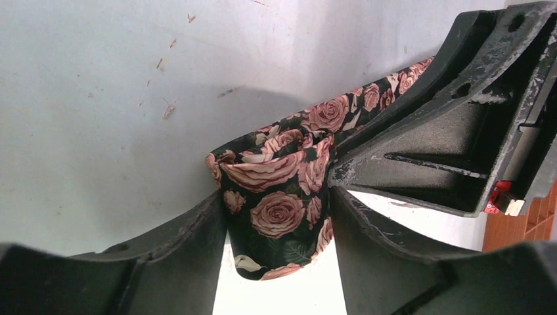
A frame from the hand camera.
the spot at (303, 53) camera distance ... 17.6 centimeters
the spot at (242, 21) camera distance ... 14.8 centimeters
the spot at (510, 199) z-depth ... 14.3 centimeters
